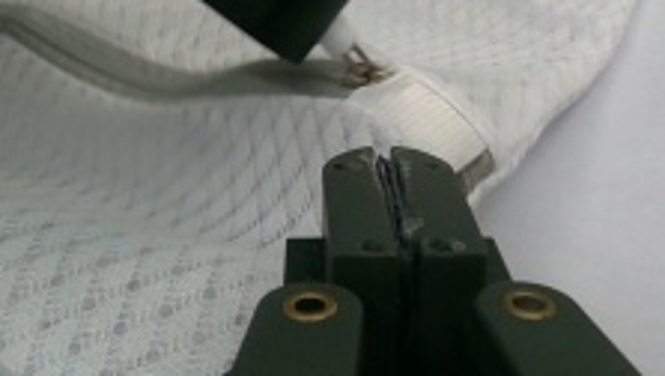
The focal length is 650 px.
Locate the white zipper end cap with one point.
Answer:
[430, 117]

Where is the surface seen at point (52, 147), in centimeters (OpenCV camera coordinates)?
(-8.3, -1.2, 19.2)

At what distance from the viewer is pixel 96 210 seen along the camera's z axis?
17.5 cm

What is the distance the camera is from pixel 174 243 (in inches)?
6.50

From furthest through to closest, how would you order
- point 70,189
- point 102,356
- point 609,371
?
1. point 70,189
2. point 102,356
3. point 609,371

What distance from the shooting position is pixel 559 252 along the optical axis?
165 mm

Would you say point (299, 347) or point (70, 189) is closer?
point (299, 347)

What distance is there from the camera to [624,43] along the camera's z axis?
0.222 meters

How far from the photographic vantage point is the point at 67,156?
0.622 feet

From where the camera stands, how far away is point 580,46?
212mm

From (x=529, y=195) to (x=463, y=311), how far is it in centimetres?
10.9

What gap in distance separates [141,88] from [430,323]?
0.146 meters

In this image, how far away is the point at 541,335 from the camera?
0.066 meters

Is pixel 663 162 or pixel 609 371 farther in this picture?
pixel 663 162

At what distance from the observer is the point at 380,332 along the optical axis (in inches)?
3.08

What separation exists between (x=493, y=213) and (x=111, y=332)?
0.329ft

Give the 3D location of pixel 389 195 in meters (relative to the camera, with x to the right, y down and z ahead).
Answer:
(0.009, 0.001, 0.097)

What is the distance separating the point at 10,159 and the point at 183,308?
0.083 m
